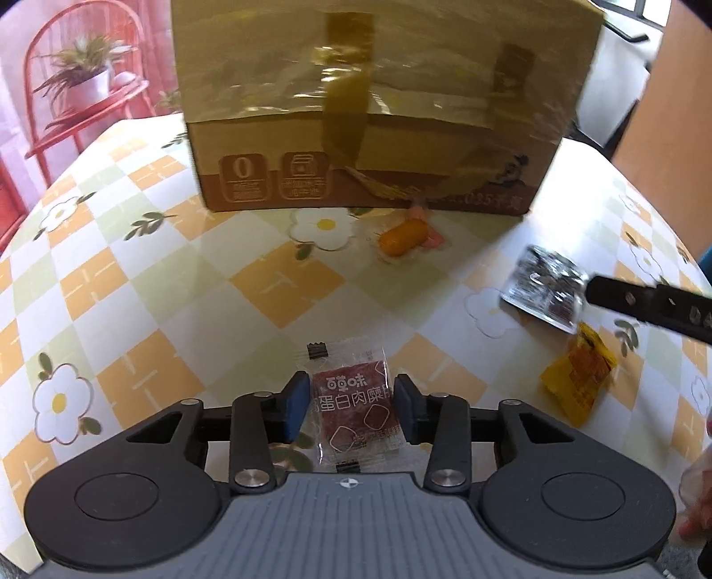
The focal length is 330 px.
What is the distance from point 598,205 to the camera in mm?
324

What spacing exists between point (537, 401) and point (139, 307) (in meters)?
0.25

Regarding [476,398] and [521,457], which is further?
[476,398]

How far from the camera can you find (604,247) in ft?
0.88

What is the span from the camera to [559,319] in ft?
0.65

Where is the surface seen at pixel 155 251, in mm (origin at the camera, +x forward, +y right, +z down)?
(213, -146, -35)

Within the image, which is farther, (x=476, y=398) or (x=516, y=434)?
(x=476, y=398)

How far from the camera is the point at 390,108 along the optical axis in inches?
7.25

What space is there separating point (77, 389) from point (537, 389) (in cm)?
27.7

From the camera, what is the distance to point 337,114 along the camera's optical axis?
0.19m

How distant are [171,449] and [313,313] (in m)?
0.13

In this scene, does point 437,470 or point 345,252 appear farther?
point 345,252

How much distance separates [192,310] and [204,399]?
59 mm

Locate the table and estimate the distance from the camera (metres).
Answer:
[147,285], 0.194 metres

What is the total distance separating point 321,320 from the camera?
0.627ft

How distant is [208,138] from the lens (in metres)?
0.19

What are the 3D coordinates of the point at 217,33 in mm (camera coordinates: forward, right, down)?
(133, -78, -152)

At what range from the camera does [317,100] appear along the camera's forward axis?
0.18m
